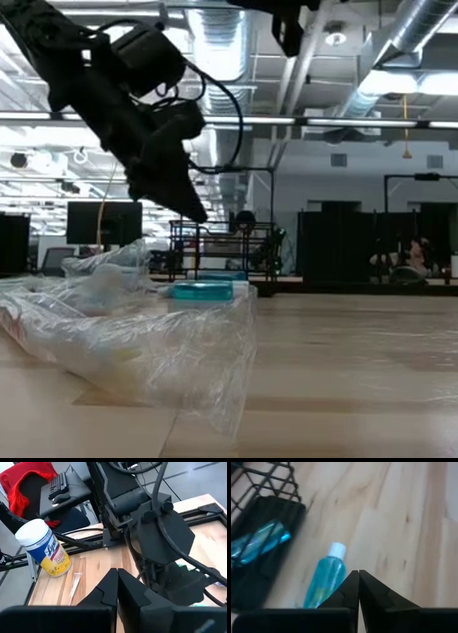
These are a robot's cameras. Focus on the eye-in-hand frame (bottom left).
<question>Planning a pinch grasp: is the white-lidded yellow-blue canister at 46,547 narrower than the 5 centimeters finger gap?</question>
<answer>nope</answer>
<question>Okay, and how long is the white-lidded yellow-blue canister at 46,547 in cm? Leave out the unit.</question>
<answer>22.7</answer>
